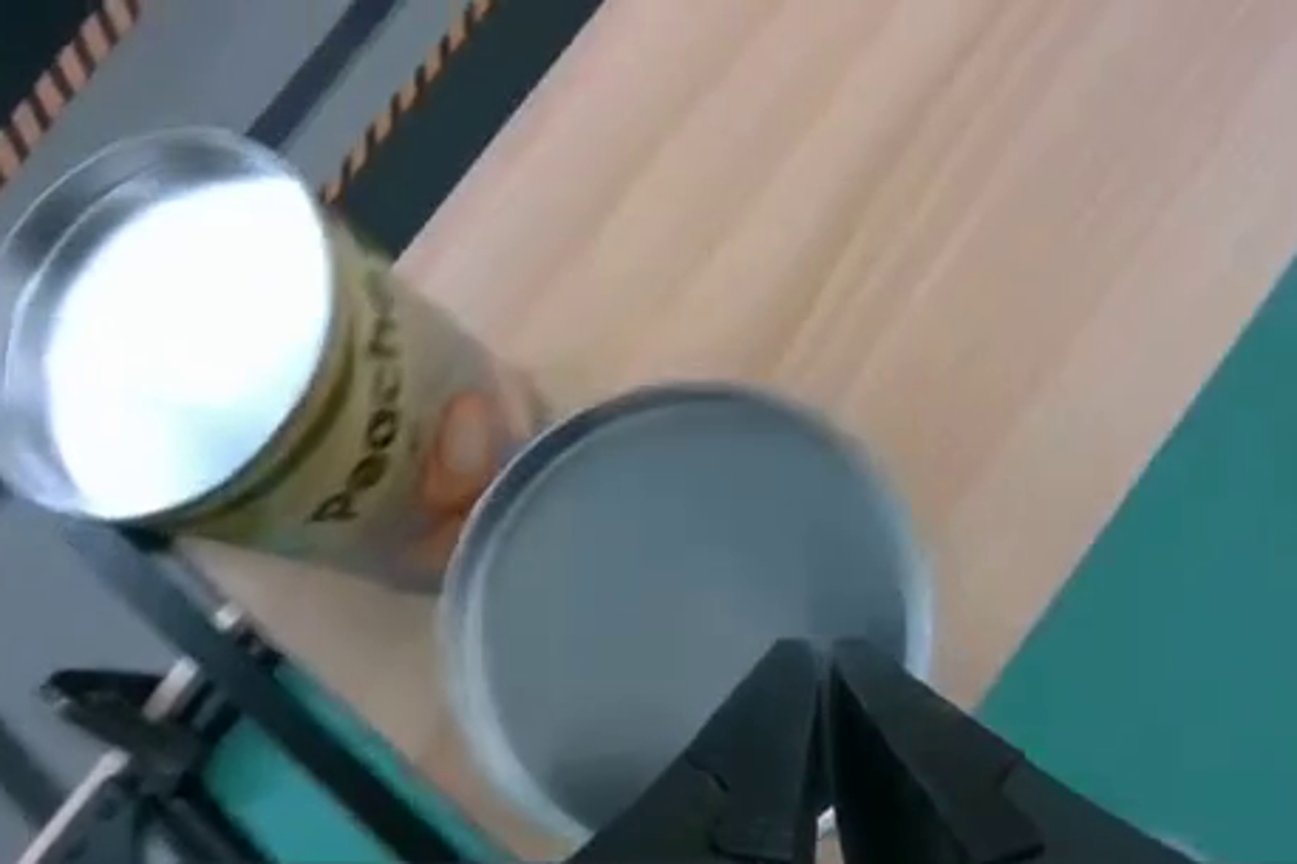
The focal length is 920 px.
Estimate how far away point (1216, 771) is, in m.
0.329
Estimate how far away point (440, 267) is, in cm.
25.4
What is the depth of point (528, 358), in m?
0.244
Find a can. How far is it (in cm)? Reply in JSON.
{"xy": [225, 386], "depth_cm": 14.3}
